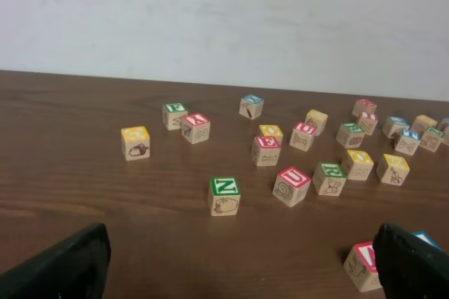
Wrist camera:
Q1. How much more must the gripper move forward for its fingers to be level with the green-printed cube at (330, 177)?
A1. 0.228 m

Q2. Estimate how far the green-printed cube at (330, 177) sits to the left or right of the gripper tips.
A2. right 0.109 m

